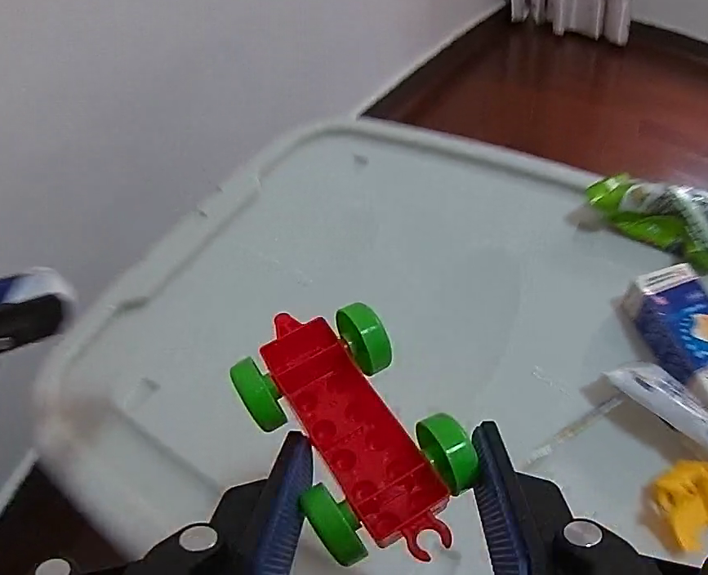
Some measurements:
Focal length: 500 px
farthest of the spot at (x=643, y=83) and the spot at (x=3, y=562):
the spot at (x=643, y=83)
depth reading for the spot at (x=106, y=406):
316 mm
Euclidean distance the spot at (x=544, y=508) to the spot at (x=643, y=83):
1683 mm
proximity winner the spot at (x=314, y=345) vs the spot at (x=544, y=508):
the spot at (x=544, y=508)
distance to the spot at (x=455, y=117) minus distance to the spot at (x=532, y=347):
928 mm
